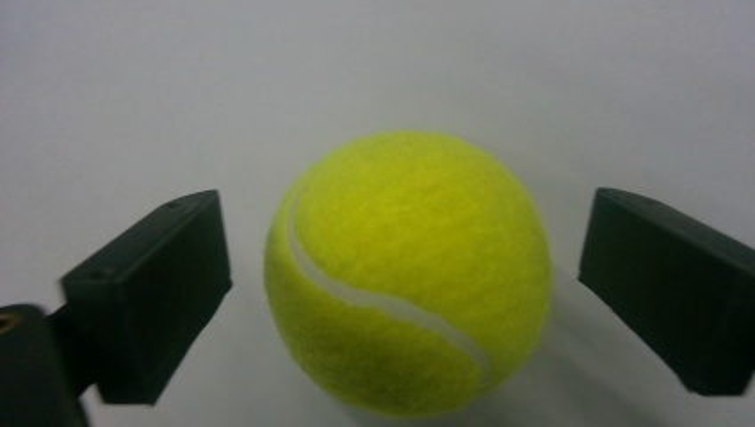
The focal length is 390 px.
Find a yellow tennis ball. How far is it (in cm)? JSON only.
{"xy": [408, 274], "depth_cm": 6.5}
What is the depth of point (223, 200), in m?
0.150
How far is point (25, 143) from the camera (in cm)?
18.6
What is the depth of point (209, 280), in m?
0.082
